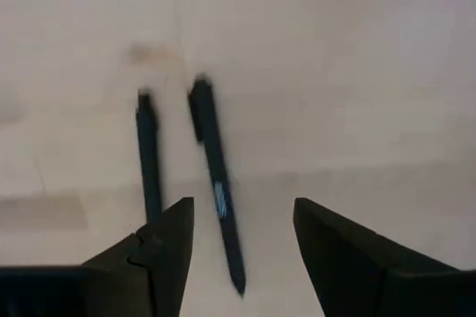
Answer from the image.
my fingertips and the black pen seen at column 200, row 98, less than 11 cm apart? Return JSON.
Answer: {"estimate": true}
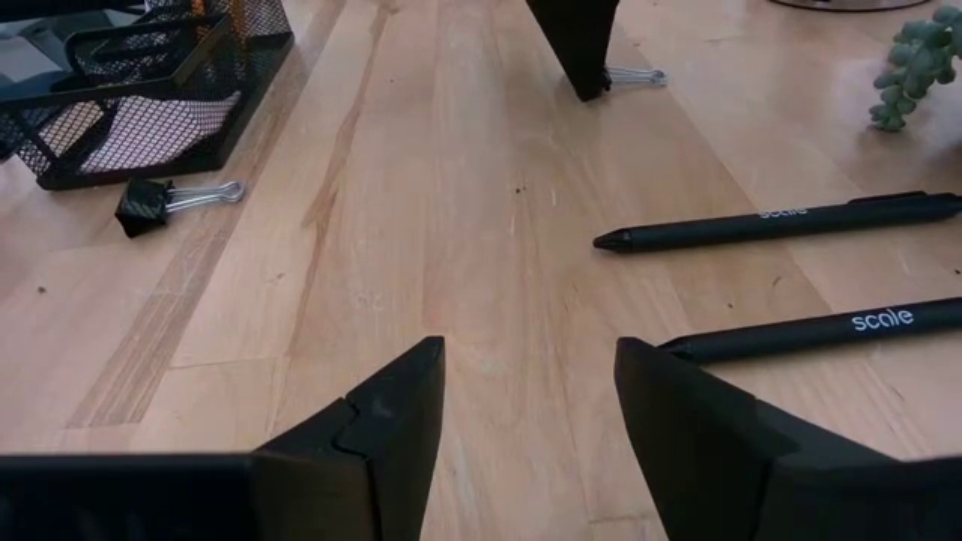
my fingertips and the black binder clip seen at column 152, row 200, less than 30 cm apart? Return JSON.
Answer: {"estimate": true}
